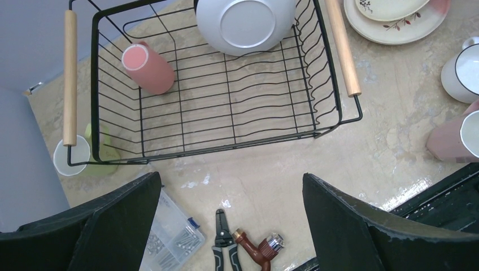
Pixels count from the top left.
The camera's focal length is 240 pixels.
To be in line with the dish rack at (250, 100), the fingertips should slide 2.5 centimetres right.
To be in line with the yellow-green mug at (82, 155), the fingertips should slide 29.9 centimetres left.
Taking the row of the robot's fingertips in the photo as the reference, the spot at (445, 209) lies below it.
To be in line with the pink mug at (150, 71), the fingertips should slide 18.0 centimetres left.
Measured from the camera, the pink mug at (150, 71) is 49.5 centimetres away.
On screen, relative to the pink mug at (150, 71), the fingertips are lower.
